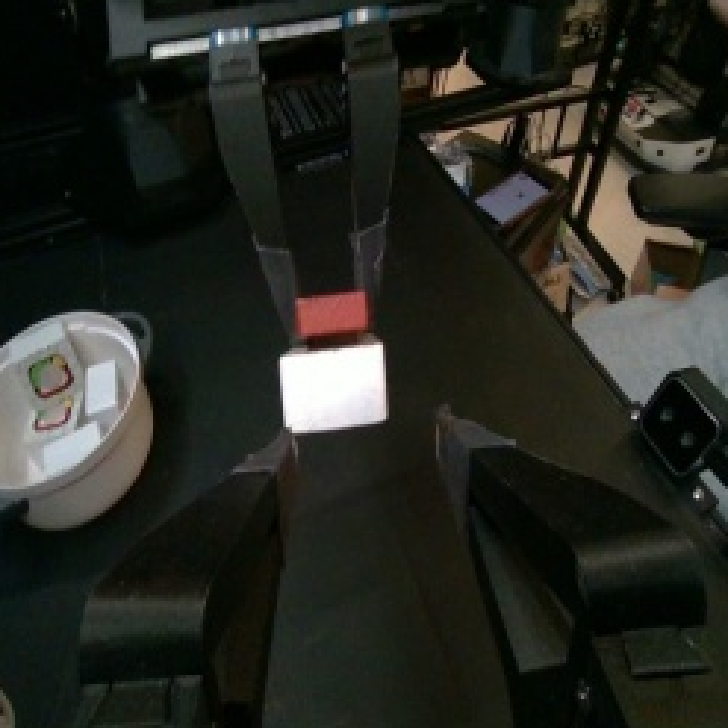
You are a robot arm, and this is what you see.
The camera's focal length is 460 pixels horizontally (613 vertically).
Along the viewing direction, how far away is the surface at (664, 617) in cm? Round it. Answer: 7
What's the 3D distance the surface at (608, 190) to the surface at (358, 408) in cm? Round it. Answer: 232
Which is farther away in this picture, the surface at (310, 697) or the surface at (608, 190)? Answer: surface at (608, 190)
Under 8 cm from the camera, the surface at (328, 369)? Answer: Nope
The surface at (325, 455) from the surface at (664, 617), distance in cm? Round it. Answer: 29
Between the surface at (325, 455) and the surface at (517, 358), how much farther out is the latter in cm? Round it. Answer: 6
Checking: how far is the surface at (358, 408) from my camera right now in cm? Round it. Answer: 14
